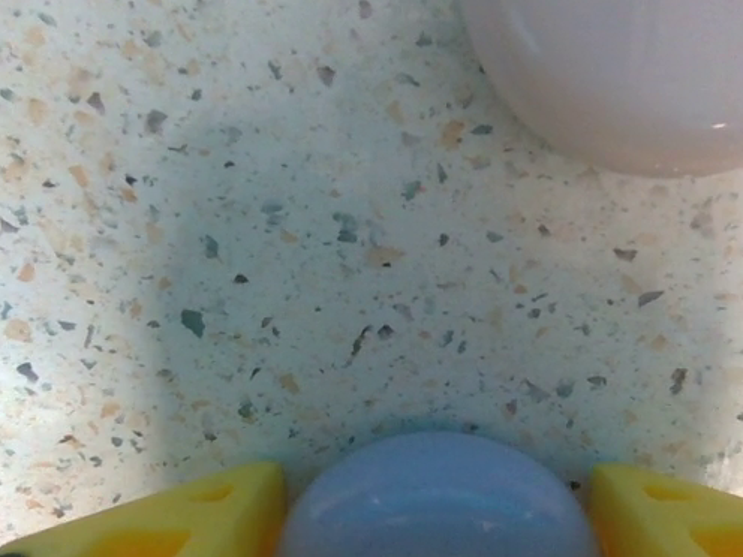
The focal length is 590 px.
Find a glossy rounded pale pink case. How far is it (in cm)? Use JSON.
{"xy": [680, 30], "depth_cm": 5.7}
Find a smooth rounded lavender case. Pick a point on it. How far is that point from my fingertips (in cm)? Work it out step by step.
Where the fingertips would meet: pixel (436, 493), depth ≈ 9.3 cm
Smooth rounded lavender case: pixel (438, 532), depth ≈ 7.5 cm
Ahead = object depth - fingertip depth = 7.5 - 9.3 = -1.8 cm
Right of the fingertips ≈ 0.0 cm
Down from the fingertips ≈ -0.2 cm
Total distance = √(ahead² + right² + down²) = √((-1.8)² + 0.0² + (-0.2)²) = 1.8 cm
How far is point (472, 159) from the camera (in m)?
0.08
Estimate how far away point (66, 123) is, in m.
0.08
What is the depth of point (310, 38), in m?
0.08
